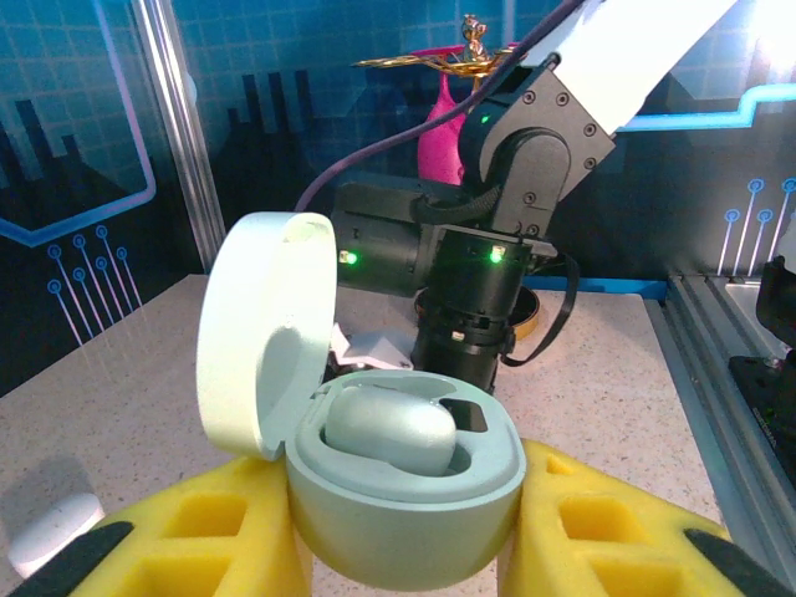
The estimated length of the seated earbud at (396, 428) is 2.2 centimetres.
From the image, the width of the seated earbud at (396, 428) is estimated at 1.1 centimetres.
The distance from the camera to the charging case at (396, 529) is 6.8 centimetres.
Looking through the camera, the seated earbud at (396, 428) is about 7.6 centimetres away.
